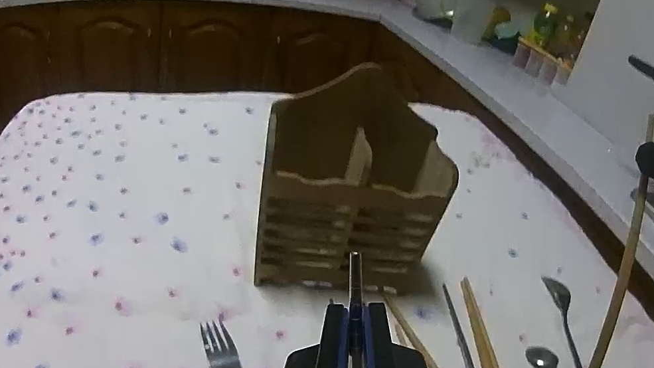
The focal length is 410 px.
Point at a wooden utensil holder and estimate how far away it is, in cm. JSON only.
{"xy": [357, 175], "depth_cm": 30.5}
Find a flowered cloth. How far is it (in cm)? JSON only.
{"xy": [110, 229], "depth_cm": 34.6}
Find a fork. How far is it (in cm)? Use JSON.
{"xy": [221, 349], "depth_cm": 28.9}
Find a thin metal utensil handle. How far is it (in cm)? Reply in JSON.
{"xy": [464, 349], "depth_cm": 34.6}
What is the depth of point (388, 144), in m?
0.349
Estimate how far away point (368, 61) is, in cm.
139.3
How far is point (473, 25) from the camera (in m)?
1.215
